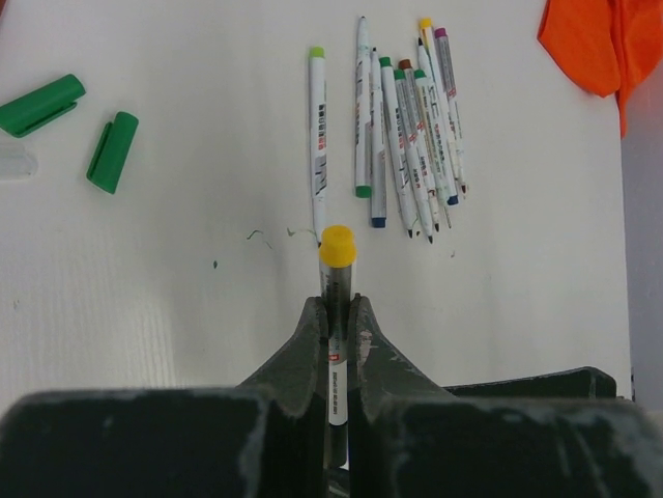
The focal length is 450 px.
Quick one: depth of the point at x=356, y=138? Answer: roughly 318 millimeters
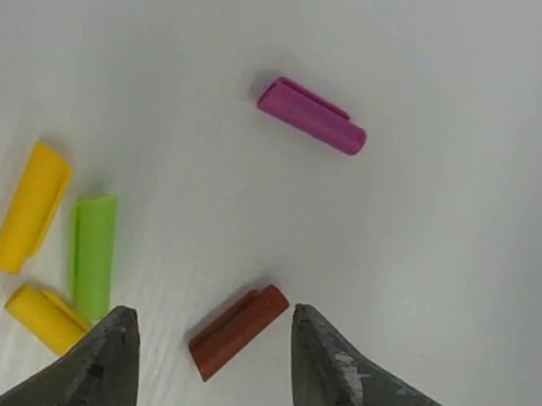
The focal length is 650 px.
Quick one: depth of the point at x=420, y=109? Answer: roughly 255 millimeters
